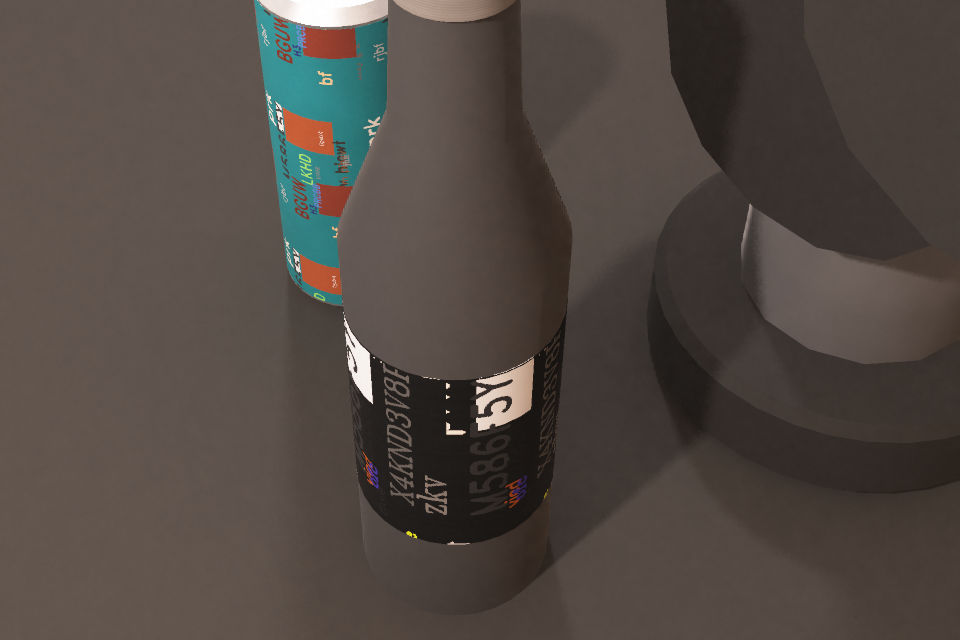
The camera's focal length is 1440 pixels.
Depth comparison of pixel [538, 302] and pixel [225, 194]: the farther is pixel [225, 194].
From the lens, pixel [554, 330] is about 37 centimetres away.
The camera is separated from pixel [26, 620] by 45 centimetres.
Along the camera's viewing axis, pixel [758, 543] is 47 centimetres out.
Pixel [538, 302] and pixel [916, 313] sit about 16 centimetres from each other.
For pixel [916, 313] versus pixel [519, 7], closer to the camera is pixel [519, 7].
